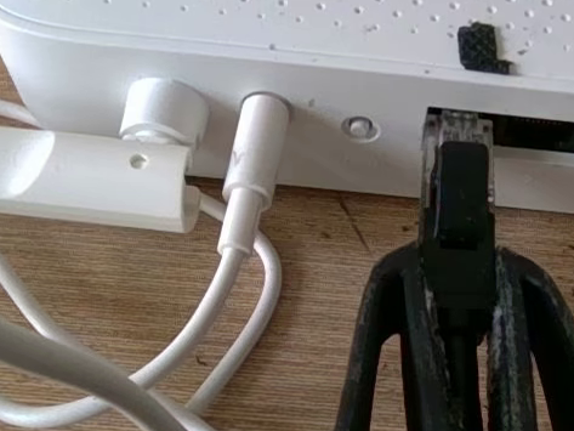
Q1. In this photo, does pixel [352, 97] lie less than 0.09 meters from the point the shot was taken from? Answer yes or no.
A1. no

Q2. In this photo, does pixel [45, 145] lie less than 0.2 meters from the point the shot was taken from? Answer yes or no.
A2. yes

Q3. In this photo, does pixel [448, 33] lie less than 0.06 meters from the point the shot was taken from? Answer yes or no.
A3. no

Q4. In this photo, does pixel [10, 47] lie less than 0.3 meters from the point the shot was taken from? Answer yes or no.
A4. yes

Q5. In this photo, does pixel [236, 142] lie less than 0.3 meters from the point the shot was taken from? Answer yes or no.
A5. yes

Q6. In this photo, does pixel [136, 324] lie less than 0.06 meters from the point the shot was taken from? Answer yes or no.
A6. no

